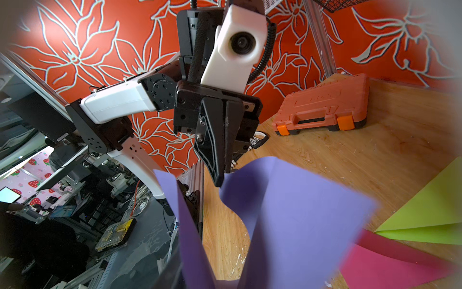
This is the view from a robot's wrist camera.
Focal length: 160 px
Query: How far left or right of the fingertips is the paper @ 414,220 in mm? Roughly is fine. Return JSON. Positive means right.
Result: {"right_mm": 307}
Query: find the forward offset of the paper @ 414,220 from the fingertips along the gripper's pointing direction
Answer in mm. Roughly is fine. Return JSON.
Result: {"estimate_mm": 123}
